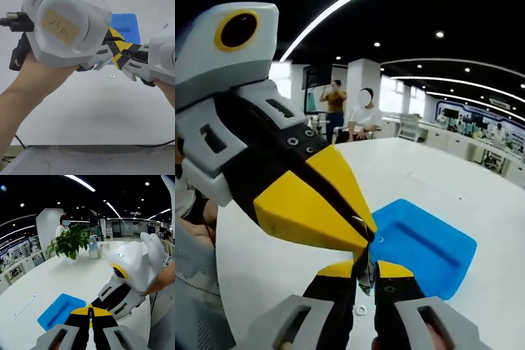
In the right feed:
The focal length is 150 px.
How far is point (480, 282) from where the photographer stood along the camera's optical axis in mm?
135

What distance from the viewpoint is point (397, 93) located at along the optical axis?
491.2cm

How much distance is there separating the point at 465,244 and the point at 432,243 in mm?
65

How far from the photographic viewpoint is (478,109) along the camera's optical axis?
3669mm

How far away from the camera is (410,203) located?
0.876 feet

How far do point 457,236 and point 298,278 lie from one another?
0.843 ft

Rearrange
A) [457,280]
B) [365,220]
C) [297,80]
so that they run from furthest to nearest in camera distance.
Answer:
[297,80] > [457,280] > [365,220]

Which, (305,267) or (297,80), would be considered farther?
(297,80)

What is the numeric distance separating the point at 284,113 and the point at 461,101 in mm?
6557

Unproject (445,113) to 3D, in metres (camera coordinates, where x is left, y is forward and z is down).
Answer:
(-2.993, 3.960, -2.024)

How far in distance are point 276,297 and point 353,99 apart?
13.491 ft

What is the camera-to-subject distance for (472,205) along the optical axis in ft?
1.113

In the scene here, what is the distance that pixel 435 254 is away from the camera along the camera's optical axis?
0.692 ft

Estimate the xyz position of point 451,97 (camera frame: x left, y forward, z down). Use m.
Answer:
(-3.806, 4.491, -3.139)

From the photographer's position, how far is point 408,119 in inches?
106.04

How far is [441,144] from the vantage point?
2.261m

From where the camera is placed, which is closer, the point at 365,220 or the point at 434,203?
the point at 365,220

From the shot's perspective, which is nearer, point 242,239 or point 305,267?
point 305,267

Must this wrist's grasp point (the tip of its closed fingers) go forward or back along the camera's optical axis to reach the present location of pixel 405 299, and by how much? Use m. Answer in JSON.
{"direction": "back", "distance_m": 0.070}

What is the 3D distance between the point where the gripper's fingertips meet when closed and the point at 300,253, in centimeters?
15.3

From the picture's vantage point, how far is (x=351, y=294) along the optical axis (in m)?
0.061

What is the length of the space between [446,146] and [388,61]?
3011 mm

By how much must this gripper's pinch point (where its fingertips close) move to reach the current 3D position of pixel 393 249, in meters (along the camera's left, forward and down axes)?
(-0.056, 0.110, 0.056)

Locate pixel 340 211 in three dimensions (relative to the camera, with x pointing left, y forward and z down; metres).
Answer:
(0.005, 0.071, 0.017)

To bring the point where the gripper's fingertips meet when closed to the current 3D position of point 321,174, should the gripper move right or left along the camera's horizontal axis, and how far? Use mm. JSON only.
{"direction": "left", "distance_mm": 28}

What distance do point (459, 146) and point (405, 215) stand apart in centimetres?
245.9

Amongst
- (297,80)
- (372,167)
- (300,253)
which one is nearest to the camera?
(300,253)
